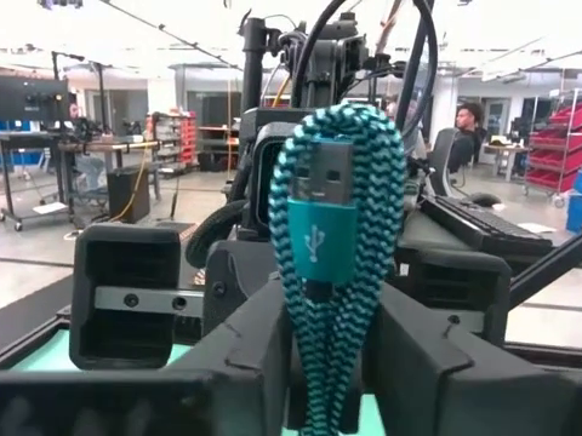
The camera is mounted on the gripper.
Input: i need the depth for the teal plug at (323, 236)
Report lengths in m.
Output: 0.08
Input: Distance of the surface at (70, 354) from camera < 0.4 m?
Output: Yes
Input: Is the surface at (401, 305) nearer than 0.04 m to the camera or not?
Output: No
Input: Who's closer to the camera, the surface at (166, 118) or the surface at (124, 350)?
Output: surface at (124, 350)
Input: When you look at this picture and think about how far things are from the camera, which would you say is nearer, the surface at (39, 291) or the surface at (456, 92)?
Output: surface at (39, 291)
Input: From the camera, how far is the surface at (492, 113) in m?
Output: 4.55
